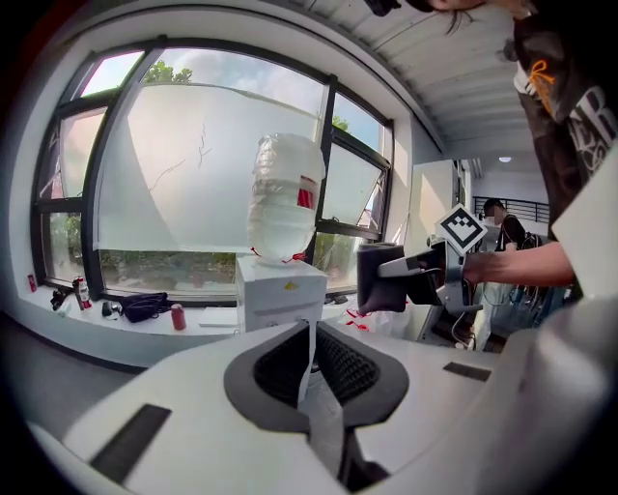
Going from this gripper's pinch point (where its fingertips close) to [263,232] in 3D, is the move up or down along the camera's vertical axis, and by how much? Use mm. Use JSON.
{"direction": "up", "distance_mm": 111}

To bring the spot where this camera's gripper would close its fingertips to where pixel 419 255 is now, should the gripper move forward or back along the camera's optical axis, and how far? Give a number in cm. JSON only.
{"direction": "forward", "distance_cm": 9.5}

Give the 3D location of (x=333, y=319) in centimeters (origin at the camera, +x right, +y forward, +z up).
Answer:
(17.0, 105.3, -52.7)

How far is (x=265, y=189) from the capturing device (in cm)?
43.1

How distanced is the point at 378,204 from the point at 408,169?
20.70 inches

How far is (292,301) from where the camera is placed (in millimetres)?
473

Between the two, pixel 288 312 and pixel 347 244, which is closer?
pixel 288 312

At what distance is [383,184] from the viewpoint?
151.6cm

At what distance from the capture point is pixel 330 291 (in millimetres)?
1445

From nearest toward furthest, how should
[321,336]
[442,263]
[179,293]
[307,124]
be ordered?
[321,336] < [442,263] < [179,293] < [307,124]

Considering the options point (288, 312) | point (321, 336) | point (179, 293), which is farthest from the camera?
point (179, 293)

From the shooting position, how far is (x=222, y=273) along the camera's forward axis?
1.015 metres

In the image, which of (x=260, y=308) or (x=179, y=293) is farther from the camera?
(x=179, y=293)

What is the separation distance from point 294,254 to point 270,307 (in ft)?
0.646

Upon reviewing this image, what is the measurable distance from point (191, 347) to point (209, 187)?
38.92 inches

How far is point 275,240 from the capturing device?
0.462 meters

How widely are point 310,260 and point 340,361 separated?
1.087 m

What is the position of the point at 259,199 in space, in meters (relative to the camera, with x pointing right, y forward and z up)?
(-0.168, 0.443, 0.165)

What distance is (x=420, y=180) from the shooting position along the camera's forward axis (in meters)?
1.190

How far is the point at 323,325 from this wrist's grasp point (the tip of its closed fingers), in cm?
1.1

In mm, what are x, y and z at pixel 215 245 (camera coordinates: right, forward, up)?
(-659, 903, 39)

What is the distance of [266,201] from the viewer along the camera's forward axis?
432 millimetres

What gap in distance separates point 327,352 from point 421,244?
1.522m

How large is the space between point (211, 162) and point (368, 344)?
3.894 feet

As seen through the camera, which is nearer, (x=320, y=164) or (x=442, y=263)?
(x=442, y=263)

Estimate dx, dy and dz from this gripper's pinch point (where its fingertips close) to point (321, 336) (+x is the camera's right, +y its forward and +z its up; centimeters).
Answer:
(-0.1, -1.3, -0.9)

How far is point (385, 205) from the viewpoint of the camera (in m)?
1.531
